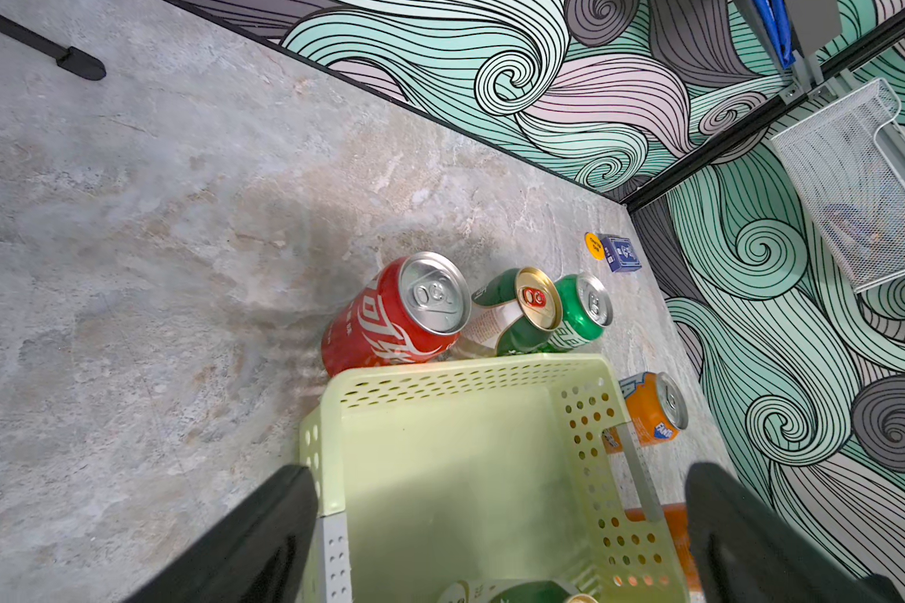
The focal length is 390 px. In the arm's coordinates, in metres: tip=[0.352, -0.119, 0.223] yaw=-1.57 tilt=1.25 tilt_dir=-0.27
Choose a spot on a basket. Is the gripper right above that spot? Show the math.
Basket: pixel (457, 462)
Where the gripper would land: (263, 550)
Gap right in the image ≈ 0.130 m
Gap up in the image ≈ 0.065 m
Image right, in the arm's axes = (cos(yaw), sin(yaw)) = (cos(-1.57), sin(-1.57)) = (0.001, -1.000)
Image up, in the arm's axes = (-sin(yaw), cos(yaw)) = (1.000, 0.001)
Move = gap right × image right + gap up × image up = 0.130 × (0.001, -1.000) + 0.065 × (1.000, 0.001) = (0.065, -0.130) m
New position = tip + move = (0.352, -0.119) + (0.065, -0.130) = (0.417, -0.249) m
Length of the move = √(0.065² + (-0.130)²) = 0.145 m
Lined up (within 0.02 m)? 0.145 ≥ 0.02, so no
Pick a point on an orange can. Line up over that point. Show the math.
Orange can: pixel (654, 399)
Where the gripper would land: (263, 550)
Gap right in the image ≈ 0.284 m
Gap up in the image ≈ 0.121 m
Image right, in the arm's axes = (cos(yaw), sin(yaw)) = (cos(-1.57), sin(-1.57)) = (0.001, -1.000)
Image up, in the arm's axes = (-sin(yaw), cos(yaw)) = (1.000, 0.001)
Move = gap right × image right + gap up × image up = 0.284 × (0.001, -1.000) + 0.121 × (1.000, 0.001) = (0.121, -0.284) m
New position = tip + move = (0.352, -0.119) + (0.121, -0.284) = (0.473, -0.403) m
Length of the move = √(0.121² + (-0.284)²) = 0.309 m
Lined up before moving (within 0.02 m)? 0.309 ≥ 0.02, so no
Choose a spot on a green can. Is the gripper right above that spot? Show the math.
Green can: pixel (589, 312)
Where the gripper would land: (263, 550)
Gap right in the image ≈ 0.193 m
Gap up in the image ≈ 0.175 m
Image right, in the arm's axes = (cos(yaw), sin(yaw)) = (cos(-1.57), sin(-1.57)) = (0.001, -1.000)
Image up, in the arm's axes = (-sin(yaw), cos(yaw)) = (1.000, 0.001)
Move = gap right × image right + gap up × image up = 0.193 × (0.001, -1.000) + 0.175 × (1.000, 0.001) = (0.175, -0.193) m
New position = tip + move = (0.352, -0.119) + (0.175, -0.193) = (0.527, -0.312) m
Length of the move = √(0.175² + (-0.193)²) = 0.261 m
Lined up (within 0.02 m)? 0.261 ≥ 0.02, so no
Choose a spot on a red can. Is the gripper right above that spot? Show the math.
Red can: pixel (399, 324)
Where the gripper would land: (263, 550)
Gap right in the image ≈ 0.014 m
Gap up in the image ≈ 0.098 m
Image right, in the arm's axes = (cos(yaw), sin(yaw)) = (cos(-1.57), sin(-1.57)) = (0.001, -1.000)
Image up, in the arm's axes = (-sin(yaw), cos(yaw)) = (1.000, 0.001)
Move = gap right × image right + gap up × image up = 0.014 × (0.001, -1.000) + 0.098 × (1.000, 0.001) = (0.098, -0.014) m
New position = tip + move = (0.352, -0.119) + (0.098, -0.014) = (0.450, -0.133) m
Length of the move = √(0.098² + (-0.014)²) = 0.099 m
Lined up (within 0.02 m)? 0.099 ≥ 0.02, so no
